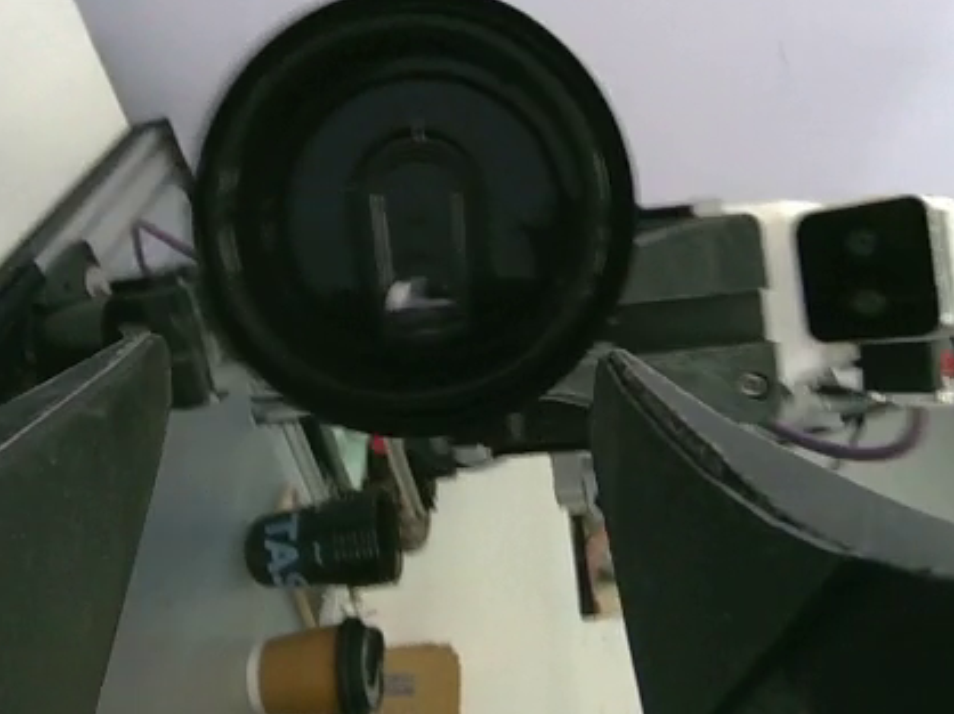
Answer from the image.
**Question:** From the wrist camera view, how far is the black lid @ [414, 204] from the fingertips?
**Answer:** Roughly 0.045 m

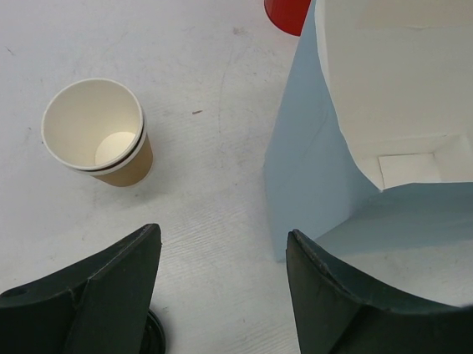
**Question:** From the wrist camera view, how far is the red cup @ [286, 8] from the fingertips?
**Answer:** Roughly 0.359 m

